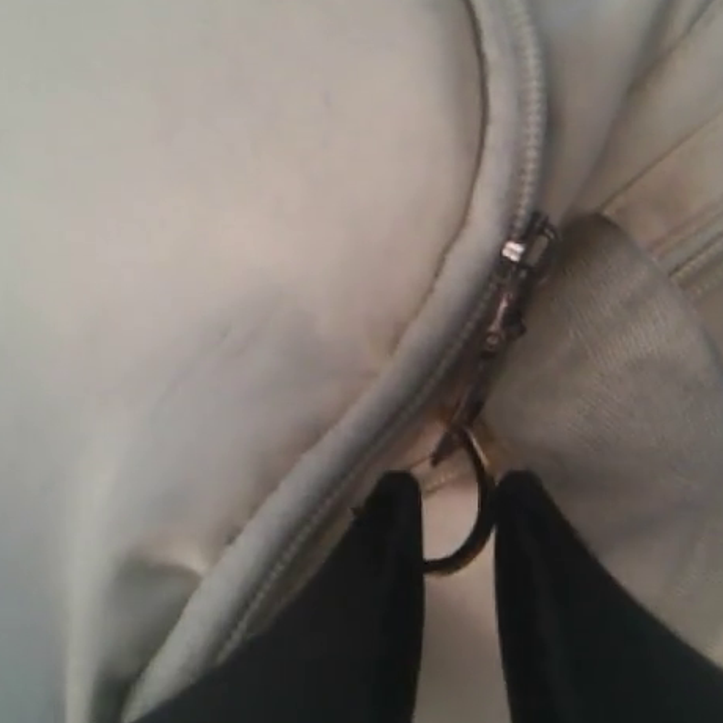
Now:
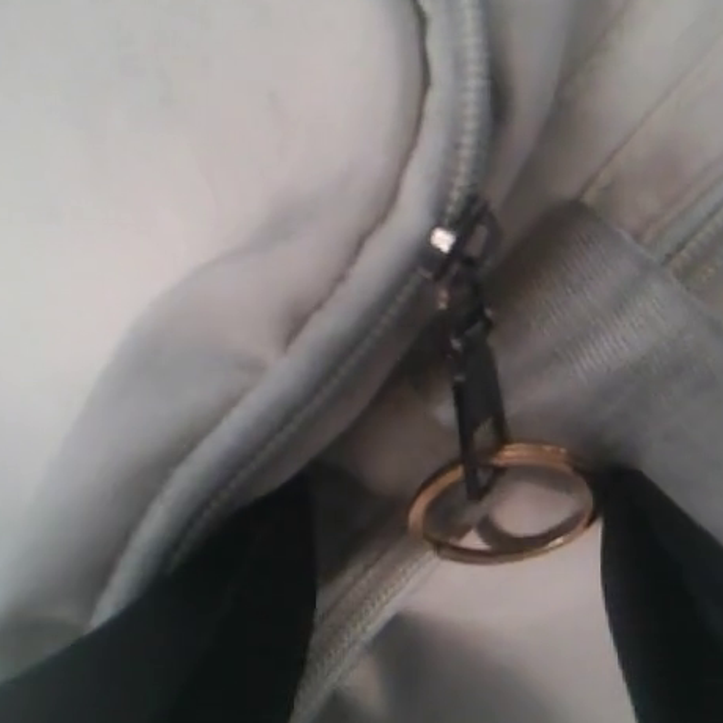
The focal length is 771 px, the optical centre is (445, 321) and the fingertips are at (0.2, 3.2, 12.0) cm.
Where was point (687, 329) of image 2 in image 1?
[682, 331]
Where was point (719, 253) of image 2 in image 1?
[708, 278]
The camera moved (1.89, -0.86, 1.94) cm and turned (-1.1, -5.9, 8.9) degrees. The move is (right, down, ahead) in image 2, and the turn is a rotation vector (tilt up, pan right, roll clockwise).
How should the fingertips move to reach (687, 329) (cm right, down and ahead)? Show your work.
Match in image 1: (682, 331)
Lens distortion: small
Corrected for the turn = (682, 331) rotated by (1.1, 5.9, -8.9) degrees = (769, 272)
Shift in x = 769 - 687 = 82 px
Pixels from centre = 769 - 445 = 324 px
Depth = (focal length * move right - pixels from centre * move ahead) / shift = (771 * 1.89 - 324 * 1.94) / 82 = (1457.19 - 628.56) / 82 = 828.63 / 82 = 10.1 cm
Right of the camera = (x - centre x) * depth / focal length = (687 - 445) * 10.1 / 771 = 3.2 cm
Down from the camera = (y - centre y) * depth / focal length = (329 - 321) * 10.1 / 771 = 0.1 cm
Offset = (right, down, depth) - fingertips = (3.2, 0.1, 10.1) - (0.2, 3.2, 12.0) = (3.0, -3.1, -1.9) cm
Would the fingertips close on that exact spot? no
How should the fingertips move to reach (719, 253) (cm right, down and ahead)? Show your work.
Match in image 1: (708, 278)
Lens distortion: small
Corrected for the turn = (708, 278) rotated by (1.1, 5.9, -8.9) degrees = (789, 213)
Shift in x = 789 - 719 = 70 px
Pixels from centre = 789 - 445 = 344 px
Depth = (focal length * move right - pixels from centre * move ahead) / shift = (771 * 1.89 - 344 * 1.94) / 70 = (1457.19 - 667.36) / 70 = 789.83 / 70 = 11.3 cm
Right of the camera = (x - centre x) * depth / focal length = (719 - 445) * 11.3 / 771 = 4.0 cm
Down from the camera = (y - centre y) * depth / focal length = (253 - 321) * 11.3 / 771 = -1.0 cm
Offset = (right, down, depth) - fingertips = (4.0, -1.0, 11.3) - (0.2, 3.2, 12.0) = (3.8, -4.2, -0.7) cm
Would the fingertips close on that exact spot? no
